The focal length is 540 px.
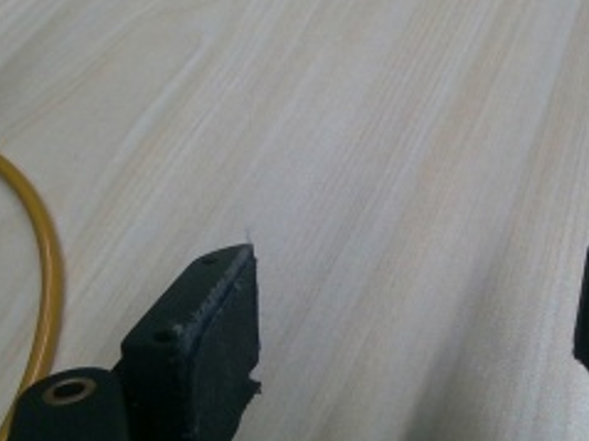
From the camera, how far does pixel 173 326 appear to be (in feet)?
0.239

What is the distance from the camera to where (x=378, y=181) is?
16.6 centimetres

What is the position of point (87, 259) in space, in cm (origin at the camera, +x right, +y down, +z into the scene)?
(-5.9, 1.2, 16.5)

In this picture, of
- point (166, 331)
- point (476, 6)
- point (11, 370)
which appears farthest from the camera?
point (476, 6)

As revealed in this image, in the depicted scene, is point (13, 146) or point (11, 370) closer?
point (11, 370)

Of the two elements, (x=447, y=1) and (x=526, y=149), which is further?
(x=447, y=1)

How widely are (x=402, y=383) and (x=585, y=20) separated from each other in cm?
15.4

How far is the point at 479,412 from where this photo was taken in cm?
12.7

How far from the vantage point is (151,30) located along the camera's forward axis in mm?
212

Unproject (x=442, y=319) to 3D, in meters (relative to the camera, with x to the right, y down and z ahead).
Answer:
(0.041, 0.027, 0.141)

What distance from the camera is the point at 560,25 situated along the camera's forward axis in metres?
0.191

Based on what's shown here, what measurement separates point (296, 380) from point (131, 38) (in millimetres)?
144

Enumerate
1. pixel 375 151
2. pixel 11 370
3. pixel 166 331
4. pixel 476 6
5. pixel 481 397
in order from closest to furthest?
1. pixel 166 331
2. pixel 481 397
3. pixel 11 370
4. pixel 375 151
5. pixel 476 6

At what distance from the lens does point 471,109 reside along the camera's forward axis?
176 mm

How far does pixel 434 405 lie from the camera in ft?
0.426

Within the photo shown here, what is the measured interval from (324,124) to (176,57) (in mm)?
63

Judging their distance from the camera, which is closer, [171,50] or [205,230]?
[205,230]

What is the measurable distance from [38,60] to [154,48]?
4.1cm

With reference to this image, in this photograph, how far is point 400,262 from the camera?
15.1 cm

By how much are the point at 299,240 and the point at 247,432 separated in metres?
0.055

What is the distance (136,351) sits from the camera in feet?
0.229

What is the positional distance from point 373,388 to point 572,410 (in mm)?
51

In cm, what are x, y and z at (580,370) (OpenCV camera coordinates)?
(7.5, 3.9, 12.9)
